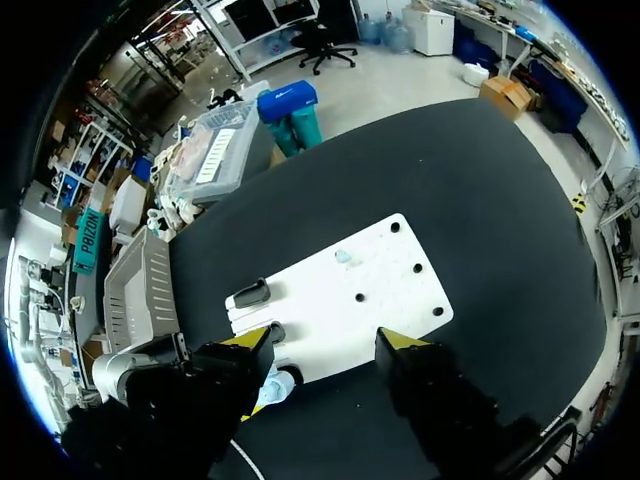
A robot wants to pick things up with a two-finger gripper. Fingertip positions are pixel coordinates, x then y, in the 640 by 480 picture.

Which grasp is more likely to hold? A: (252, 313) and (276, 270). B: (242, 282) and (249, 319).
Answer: B

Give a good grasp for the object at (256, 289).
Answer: [[253, 279], [262, 311]]

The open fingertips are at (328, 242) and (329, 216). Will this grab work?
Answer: No

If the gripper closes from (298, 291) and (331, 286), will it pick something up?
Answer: No

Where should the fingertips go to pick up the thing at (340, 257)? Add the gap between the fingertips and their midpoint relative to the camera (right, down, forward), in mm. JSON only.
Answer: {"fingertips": [[334, 268], [356, 251]], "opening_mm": 36, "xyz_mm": [27, 11, 267]}

